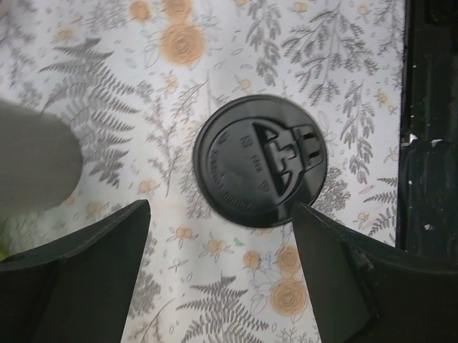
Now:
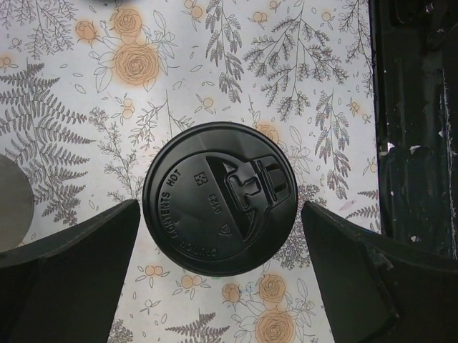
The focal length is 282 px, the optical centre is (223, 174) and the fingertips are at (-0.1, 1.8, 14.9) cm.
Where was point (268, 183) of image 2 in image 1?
[304, 149]
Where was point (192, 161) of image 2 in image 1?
[240, 125]
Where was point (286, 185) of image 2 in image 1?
[319, 152]
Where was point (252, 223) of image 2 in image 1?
[287, 183]
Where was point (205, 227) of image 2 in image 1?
[246, 183]
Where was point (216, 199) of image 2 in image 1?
[258, 160]
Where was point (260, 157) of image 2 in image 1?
[299, 126]
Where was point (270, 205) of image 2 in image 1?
[304, 169]
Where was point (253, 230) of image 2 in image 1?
[288, 189]
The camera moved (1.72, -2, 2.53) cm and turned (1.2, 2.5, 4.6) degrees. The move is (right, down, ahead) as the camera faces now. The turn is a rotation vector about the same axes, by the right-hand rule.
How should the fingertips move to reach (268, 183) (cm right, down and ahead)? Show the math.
Match in image 1: (304, 149)
Lens distortion: small
With the camera's turn undone = (304, 149) rotated by (-1.2, -2.5, -4.6) degrees = (289, 149)
Shift in y = 149 − 183 = -34 px
Pixels from centre = 149 − 174 = -25 px
Depth = (focal length × move down − pixels from centre × move ahead) / shift = (282 × (-2) − (-25) × 2.53) / (-34) = (-564 − (-63.25)) / (-34) = -500.75 / (-34) = 14.7 cm
Right of the camera = (x − centre x) × depth / focal length = (268 − 223) × 14.7 / 282 = 2.3 cm
Down from the camera = (y − centre y) × depth / focal length = (183 − 174) × 14.7 / 282 = 0.5 cm
Offset = (right, down, depth) − fingertips = (2.3, 0.5, 14.7) − (-0.1, 1.8, 14.9) = (2.4, -1.3, -0.2) cm
Between the fingers? maybe
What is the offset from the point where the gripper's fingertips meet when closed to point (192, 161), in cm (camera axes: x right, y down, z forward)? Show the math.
Match in image 1: (240, 125)
Lens distortion: small
With the camera's turn undone = (240, 125) rotated by (-1.2, -2.5, -4.6) degrees = (224, 130)
Shift in x = 224 − 192 = 32 px
Pixels from centre = 224 − 223 = 1 px
Depth = (focal length × move right − pixels from centre × move ahead) / shift = (282 × 1.72 − 1 × 2.53) / 32 = (485.04 − 2.53) / 32 = 482.51 / 32 = 15.1 cm
Right of the camera = (x − centre x) × depth / focal length = (192 − 223) × 15.1 / 282 = -1.7 cm
Down from the camera = (y − centre y) × depth / focal length = (161 − 174) × 15.1 / 282 = -0.7 cm
Offset = (right, down, depth) − fingertips = (-1.7, -0.7, 15.1) − (-0.1, 1.8, 14.9) = (-1.6, -2.5, 0.2) cm
Between the fingers? no
